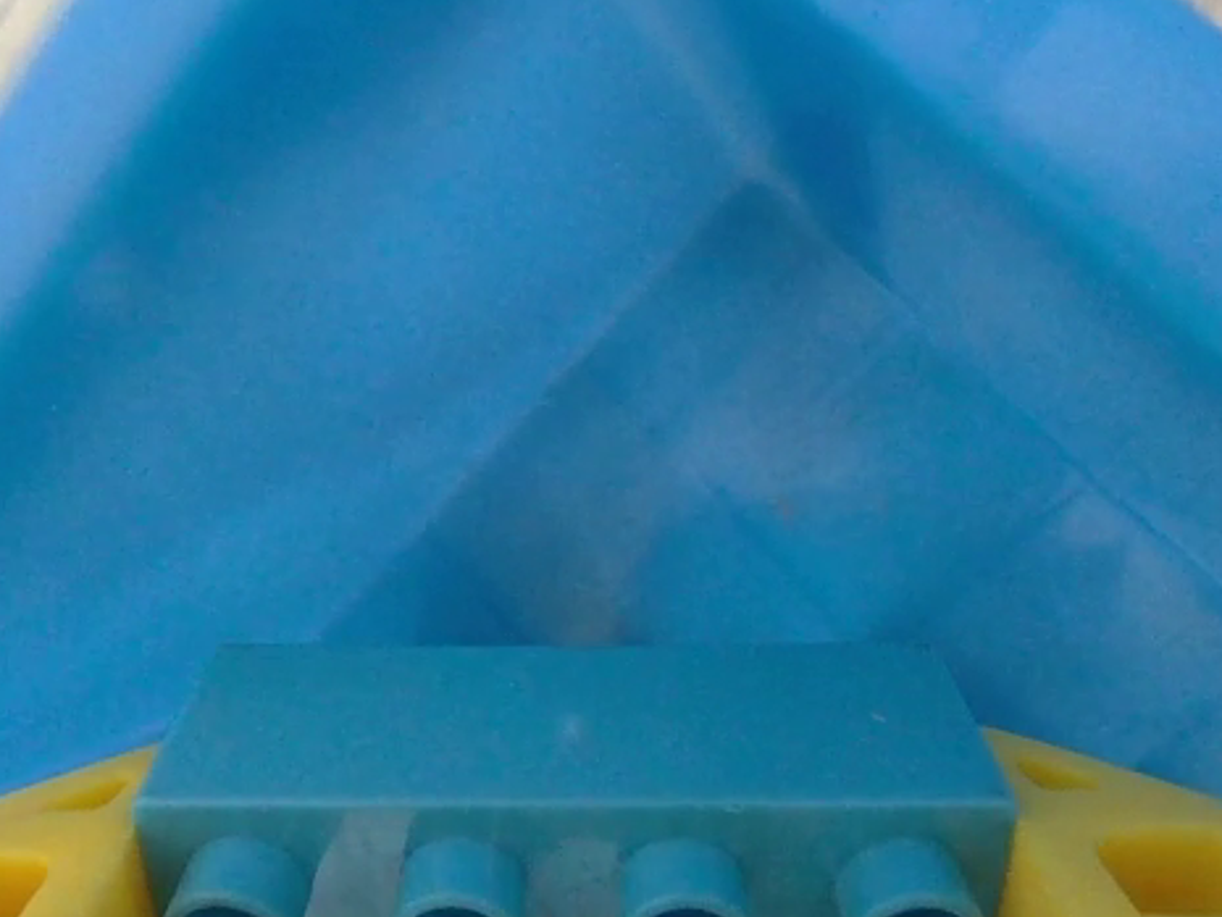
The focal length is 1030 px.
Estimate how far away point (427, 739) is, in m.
0.072
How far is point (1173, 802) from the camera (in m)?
0.075
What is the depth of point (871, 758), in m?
0.070
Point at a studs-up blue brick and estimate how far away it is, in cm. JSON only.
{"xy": [684, 839], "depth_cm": 6.7}
